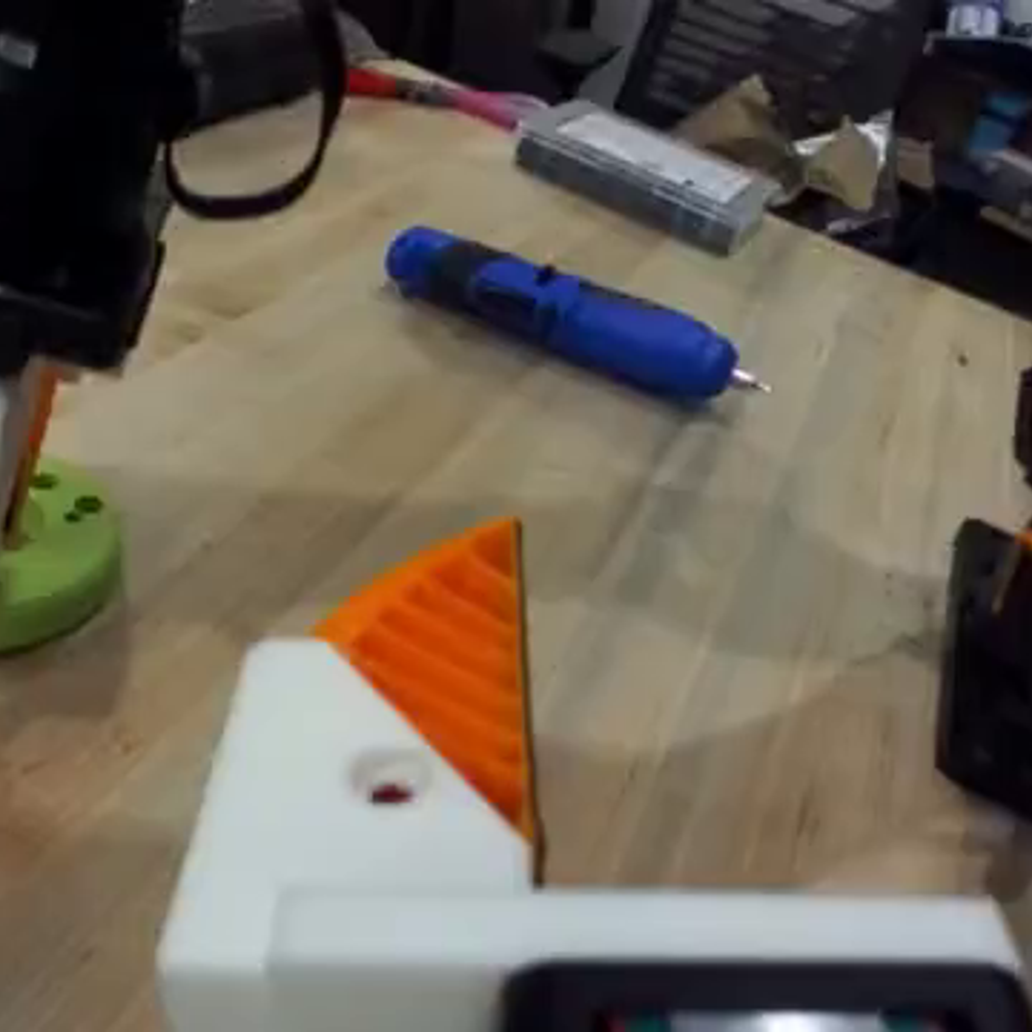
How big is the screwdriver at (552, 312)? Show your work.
Physical size ~ 22.8 cm
Edges: (388, 254), (759, 386)
Apparent size = sqrt((759 - 388)**2 + (386 - 254)**2) = 394 px
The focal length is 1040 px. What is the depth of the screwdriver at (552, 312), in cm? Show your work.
Distance = focal length * physical size / apparent size = 1040 * 22.8 / 394 = 60.2 cm
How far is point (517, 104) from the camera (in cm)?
92.6
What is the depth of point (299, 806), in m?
0.106
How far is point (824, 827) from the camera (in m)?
0.373
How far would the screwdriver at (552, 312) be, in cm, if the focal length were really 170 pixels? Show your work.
Distance = focal length * physical size / apparent size = 170 * 22.8 / 394 = 9.8 cm
